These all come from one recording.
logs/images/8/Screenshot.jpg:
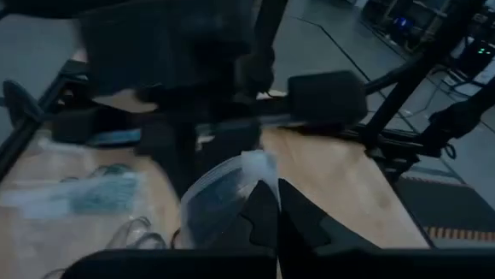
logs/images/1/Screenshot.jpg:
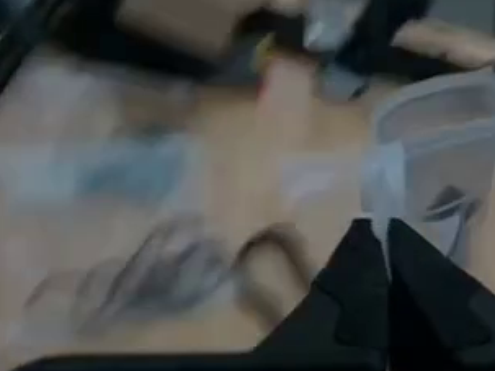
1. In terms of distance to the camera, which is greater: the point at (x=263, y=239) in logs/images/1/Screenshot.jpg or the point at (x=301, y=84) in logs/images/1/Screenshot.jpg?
the point at (x=301, y=84) in logs/images/1/Screenshot.jpg
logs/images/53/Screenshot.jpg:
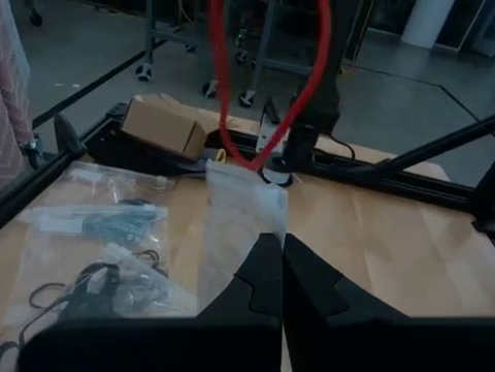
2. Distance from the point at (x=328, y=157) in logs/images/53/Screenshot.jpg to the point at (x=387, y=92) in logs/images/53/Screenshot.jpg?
360.2 cm
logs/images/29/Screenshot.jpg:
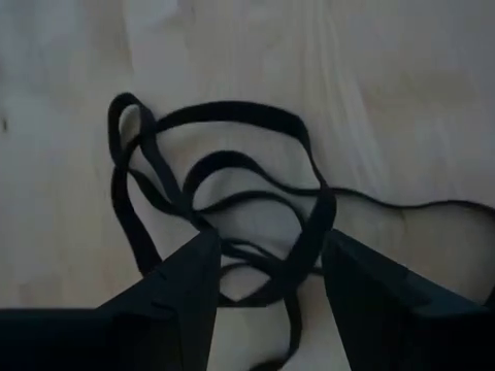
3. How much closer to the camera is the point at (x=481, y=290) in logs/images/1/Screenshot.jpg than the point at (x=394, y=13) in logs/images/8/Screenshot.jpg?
528.8 cm
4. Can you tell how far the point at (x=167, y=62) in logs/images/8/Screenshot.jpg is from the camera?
11.1 cm
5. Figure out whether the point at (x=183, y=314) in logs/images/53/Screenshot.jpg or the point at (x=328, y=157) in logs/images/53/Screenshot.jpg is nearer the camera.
the point at (x=183, y=314) in logs/images/53/Screenshot.jpg
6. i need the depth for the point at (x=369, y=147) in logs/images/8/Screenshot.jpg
74.8 cm
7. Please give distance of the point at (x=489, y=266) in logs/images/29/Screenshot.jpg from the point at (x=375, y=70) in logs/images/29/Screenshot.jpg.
10.3 cm
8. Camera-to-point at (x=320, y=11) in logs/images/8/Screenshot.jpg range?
533.0 cm
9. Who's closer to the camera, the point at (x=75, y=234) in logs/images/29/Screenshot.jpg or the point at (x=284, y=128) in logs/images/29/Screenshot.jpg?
the point at (x=284, y=128) in logs/images/29/Screenshot.jpg
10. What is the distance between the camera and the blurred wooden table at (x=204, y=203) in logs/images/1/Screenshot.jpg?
47.2 cm
